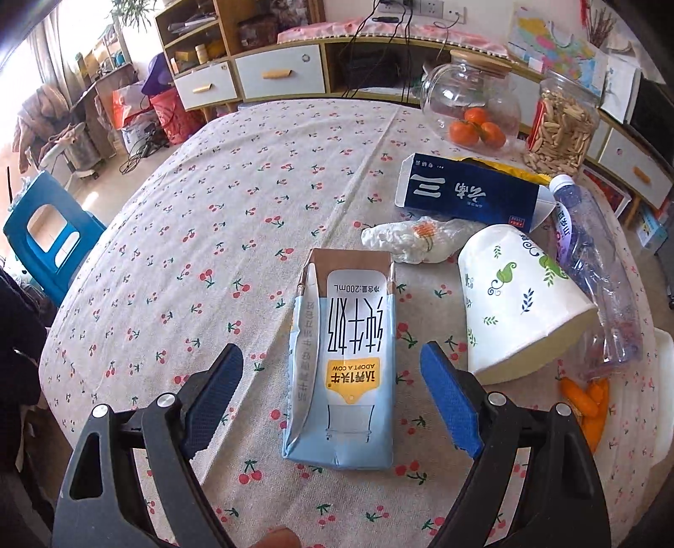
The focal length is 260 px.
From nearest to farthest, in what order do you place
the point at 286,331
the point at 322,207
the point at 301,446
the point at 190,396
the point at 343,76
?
the point at 190,396 → the point at 301,446 → the point at 286,331 → the point at 322,207 → the point at 343,76

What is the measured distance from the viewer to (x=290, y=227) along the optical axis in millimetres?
216

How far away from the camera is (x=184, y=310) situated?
0.597ft

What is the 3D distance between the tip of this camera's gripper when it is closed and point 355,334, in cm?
1.4

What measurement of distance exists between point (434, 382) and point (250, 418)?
10.7cm

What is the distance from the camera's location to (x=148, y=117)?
116.6 cm

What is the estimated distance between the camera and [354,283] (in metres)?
0.146

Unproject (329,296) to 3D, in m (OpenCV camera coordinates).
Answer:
(-0.001, 0.009, 0.145)

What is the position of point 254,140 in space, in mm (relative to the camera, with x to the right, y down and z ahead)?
(-110, -197, 321)

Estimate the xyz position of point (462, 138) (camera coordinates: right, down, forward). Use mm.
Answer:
(167, -180, 267)

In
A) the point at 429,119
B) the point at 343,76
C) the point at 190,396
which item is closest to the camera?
the point at 190,396

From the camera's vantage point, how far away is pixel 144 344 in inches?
6.63

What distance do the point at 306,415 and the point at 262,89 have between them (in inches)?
43.26

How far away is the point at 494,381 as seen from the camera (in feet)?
0.420

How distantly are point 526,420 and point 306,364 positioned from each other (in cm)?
10.4

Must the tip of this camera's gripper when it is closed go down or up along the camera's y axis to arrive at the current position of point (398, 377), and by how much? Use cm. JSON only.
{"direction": "down", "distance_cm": 2.5}

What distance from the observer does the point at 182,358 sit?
16.0 cm

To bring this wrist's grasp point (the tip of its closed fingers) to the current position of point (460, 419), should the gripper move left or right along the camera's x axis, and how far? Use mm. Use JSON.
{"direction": "right", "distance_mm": 43}

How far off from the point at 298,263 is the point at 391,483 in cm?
16.3

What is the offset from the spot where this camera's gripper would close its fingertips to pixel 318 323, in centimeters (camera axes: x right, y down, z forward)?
(-0.7, -1.0, 1.0)

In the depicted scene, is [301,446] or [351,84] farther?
[351,84]

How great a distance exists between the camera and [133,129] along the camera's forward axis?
45.29 inches

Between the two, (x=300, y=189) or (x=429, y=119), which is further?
(x=429, y=119)

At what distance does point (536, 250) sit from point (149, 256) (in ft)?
1.068

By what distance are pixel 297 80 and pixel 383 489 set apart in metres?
1.061

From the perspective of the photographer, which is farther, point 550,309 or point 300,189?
point 300,189

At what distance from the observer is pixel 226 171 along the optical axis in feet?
0.937
